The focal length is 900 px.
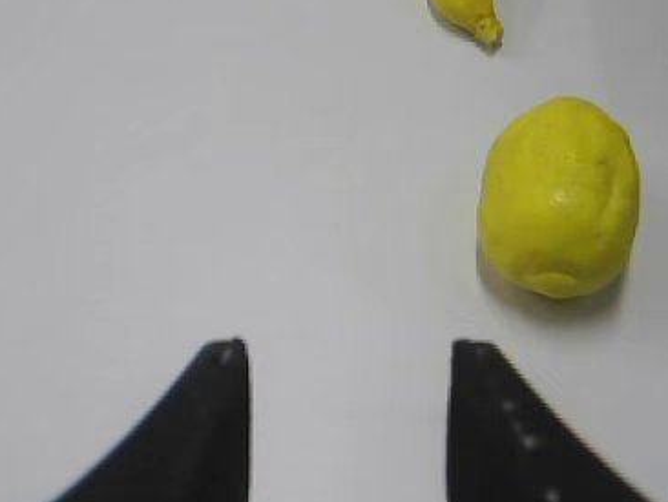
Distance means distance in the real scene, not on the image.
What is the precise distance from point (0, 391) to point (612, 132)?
0.255 metres

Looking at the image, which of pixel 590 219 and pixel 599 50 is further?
pixel 599 50

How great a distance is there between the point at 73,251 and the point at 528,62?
0.229m

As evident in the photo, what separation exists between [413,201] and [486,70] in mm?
85

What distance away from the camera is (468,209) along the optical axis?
0.386 meters

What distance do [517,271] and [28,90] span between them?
0.259 metres

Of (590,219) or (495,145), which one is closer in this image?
(590,219)

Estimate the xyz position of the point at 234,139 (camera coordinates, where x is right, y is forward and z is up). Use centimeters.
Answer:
(-4.7, 41.6, 5.2)

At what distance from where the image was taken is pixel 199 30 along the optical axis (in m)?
0.455

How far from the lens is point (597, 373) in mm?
342

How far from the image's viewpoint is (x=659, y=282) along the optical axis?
359 millimetres

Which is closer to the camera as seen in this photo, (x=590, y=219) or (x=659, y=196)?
(x=590, y=219)

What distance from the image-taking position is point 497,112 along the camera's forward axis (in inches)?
16.25

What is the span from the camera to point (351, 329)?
360mm

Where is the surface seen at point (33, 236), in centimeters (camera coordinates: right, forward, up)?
(-13.1, 39.4, 0.7)

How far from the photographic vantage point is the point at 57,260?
38.8 centimetres

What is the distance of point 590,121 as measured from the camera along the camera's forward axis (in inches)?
13.22

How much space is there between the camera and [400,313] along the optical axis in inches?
14.26

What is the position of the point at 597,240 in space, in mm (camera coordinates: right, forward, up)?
(93, 319, 4)

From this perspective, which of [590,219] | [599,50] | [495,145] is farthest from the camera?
[599,50]

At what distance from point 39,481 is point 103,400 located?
1.38 inches

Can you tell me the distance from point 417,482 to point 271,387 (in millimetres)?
65

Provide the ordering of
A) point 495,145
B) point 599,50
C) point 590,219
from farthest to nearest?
1. point 599,50
2. point 495,145
3. point 590,219
